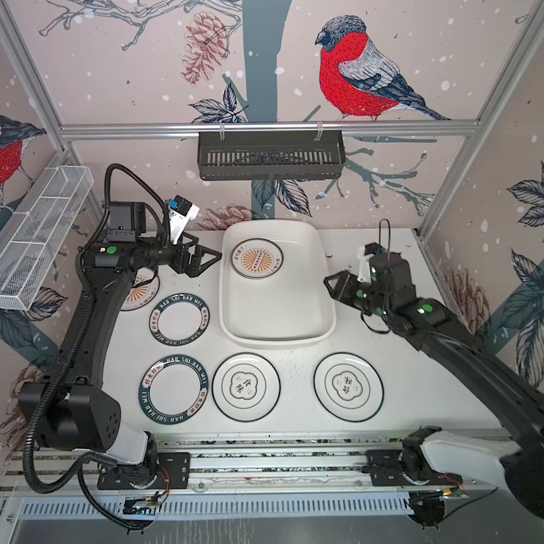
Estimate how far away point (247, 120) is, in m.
0.96
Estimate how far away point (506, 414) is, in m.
0.44
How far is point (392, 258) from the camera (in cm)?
60.4
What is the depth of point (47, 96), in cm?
87.5
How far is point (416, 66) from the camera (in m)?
0.85
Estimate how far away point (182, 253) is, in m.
0.65
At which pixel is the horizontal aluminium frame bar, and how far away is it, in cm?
(71, 131), 93.5 cm
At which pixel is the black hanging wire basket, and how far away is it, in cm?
(223, 156), 95.6 cm
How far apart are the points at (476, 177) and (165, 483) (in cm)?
118.0
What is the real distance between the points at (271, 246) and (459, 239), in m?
0.61
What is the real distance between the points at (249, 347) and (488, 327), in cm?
68.2
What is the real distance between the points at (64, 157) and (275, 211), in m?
0.69
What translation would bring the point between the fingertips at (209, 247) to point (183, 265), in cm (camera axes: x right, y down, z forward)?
-4.1, 4.0, -8.9
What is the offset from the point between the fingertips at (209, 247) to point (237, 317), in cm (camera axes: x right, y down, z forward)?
5.7, 20.1, 24.4
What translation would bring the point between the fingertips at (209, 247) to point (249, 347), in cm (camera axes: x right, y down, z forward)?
9.1, 27.5, 17.9
